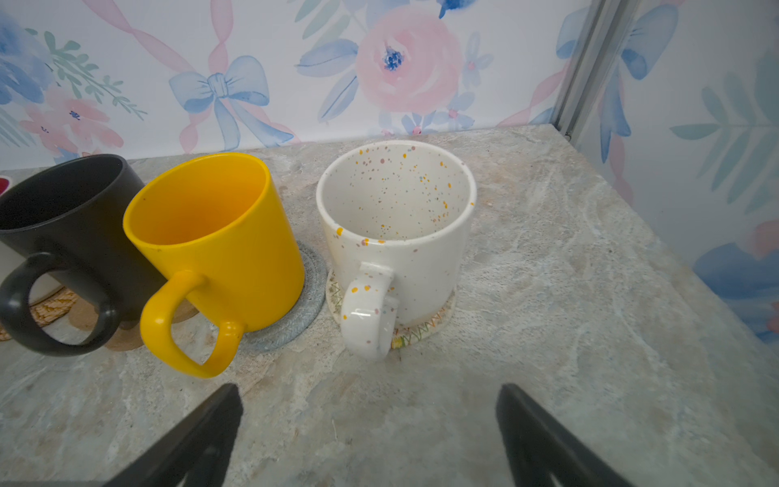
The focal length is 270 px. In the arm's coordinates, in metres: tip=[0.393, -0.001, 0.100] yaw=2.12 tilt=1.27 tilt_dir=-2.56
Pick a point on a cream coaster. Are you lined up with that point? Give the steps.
Cream coaster: pixel (409, 335)
Where the gripper would land if it went straight down: (379, 456)
Error right in the picture ~ 0.024 m
Error up in the picture ~ 0.065 m
Picture right, in the arm's axes = (cos(yaw), sin(yaw)) = (cos(2.12), sin(2.12)) = (-0.522, 0.853)
Picture up, in the arm's axes = (-sin(yaw), cos(yaw)) = (-0.853, -0.522)
Move = error right * picture right + error up * picture up = 0.024 * (-0.522, 0.853) + 0.065 * (-0.853, -0.522) = (-0.068, -0.013) m
Goal = tip + move = (0.393, -0.001) + (-0.068, -0.013) = (0.325, -0.014) m
Length of the move = sqrt((-0.068)**2 + (-0.013)**2) = 0.069 m
Lined up (within 0.02 m)? 0.069 >= 0.02, so no
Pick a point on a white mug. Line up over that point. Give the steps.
White mug: pixel (396, 191)
Where the gripper would land if it went straight down: (379, 456)
Error right in the picture ~ 0.021 m
Error up in the picture ~ 0.140 m
Picture right, in the arm's axes = (cos(yaw), sin(yaw)) = (cos(2.12), sin(2.12)) = (-0.522, 0.853)
Picture up, in the arm's axes = (-sin(yaw), cos(yaw)) = (-0.853, -0.522)
Move = error right * picture right + error up * picture up = 0.021 * (-0.522, 0.853) + 0.140 * (-0.853, -0.522) = (-0.130, -0.055) m
Goal = tip + move = (0.393, -0.001) + (-0.130, -0.055) = (0.263, -0.056) m
Length of the move = sqrt((-0.130)**2 + (-0.055)**2) = 0.141 m
Lined up already (within 0.02 m)? 0.141 >= 0.02, so no
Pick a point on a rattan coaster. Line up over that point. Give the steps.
Rattan coaster: pixel (47, 310)
Where the gripper would land if it went straight down: (379, 456)
Error right in the picture ~ -0.295 m
Error up in the picture ~ 0.106 m
Picture right, in the arm's axes = (cos(yaw), sin(yaw)) = (cos(2.12), sin(2.12)) = (-0.522, 0.853)
Picture up, in the arm's axes = (-sin(yaw), cos(yaw)) = (-0.853, -0.522)
Move = error right * picture right + error up * picture up = -0.295 * (-0.522, 0.853) + 0.106 * (-0.853, -0.522) = (0.064, -0.307) m
Goal = tip + move = (0.393, -0.001) + (0.064, -0.307) = (0.457, -0.308) m
Length of the move = sqrt(0.064**2 + (-0.307)**2) = 0.314 m
Lined up already (within 0.02 m)? 0.314 >= 0.02, so no
